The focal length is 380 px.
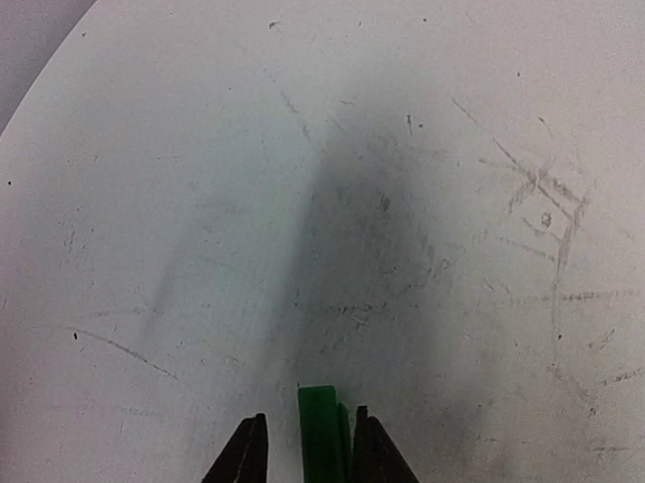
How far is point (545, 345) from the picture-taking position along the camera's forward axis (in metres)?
0.101

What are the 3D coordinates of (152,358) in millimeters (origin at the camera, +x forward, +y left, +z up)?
(125, 62, -43)

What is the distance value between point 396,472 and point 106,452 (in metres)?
0.114

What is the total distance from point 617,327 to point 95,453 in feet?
0.638

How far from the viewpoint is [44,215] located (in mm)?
163

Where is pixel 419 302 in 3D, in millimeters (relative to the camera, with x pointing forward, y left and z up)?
(114, -30, -19)

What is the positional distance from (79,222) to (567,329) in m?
0.203

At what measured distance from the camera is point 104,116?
0.179 m

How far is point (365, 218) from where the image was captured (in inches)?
5.02

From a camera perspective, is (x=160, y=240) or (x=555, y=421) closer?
(x=555, y=421)

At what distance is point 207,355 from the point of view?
0.121 meters

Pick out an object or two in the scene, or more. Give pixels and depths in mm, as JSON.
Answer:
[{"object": "green cap", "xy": [324, 446], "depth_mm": 93}]

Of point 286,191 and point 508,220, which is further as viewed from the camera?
point 286,191

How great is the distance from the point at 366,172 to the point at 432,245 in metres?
0.036

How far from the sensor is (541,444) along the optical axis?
0.091 m

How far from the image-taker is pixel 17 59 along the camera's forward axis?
219 mm

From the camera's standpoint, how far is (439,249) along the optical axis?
119 millimetres
